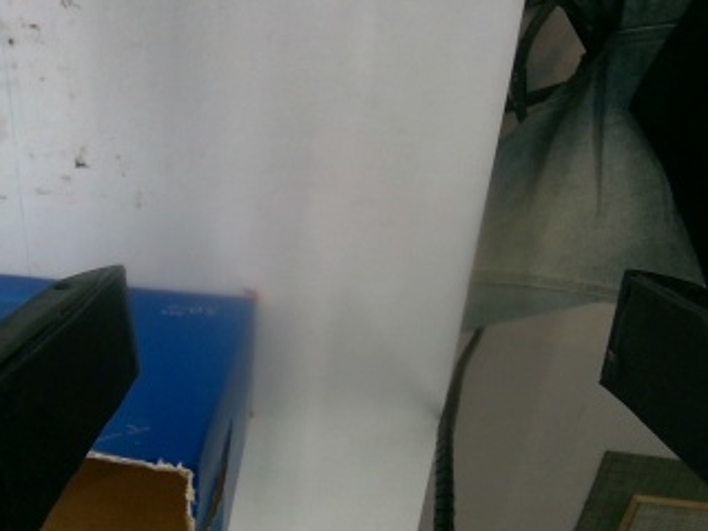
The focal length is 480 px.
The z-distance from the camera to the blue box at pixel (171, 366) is 23.6 centimeters.
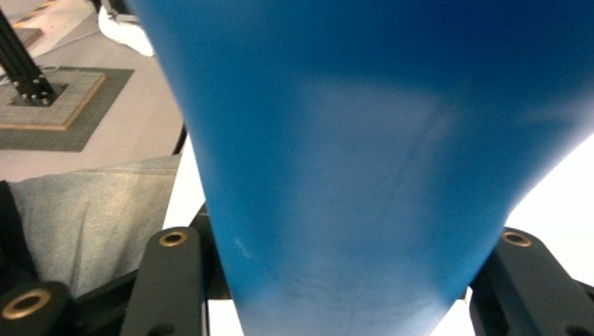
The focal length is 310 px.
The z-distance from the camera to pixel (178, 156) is 46.3 centimeters.
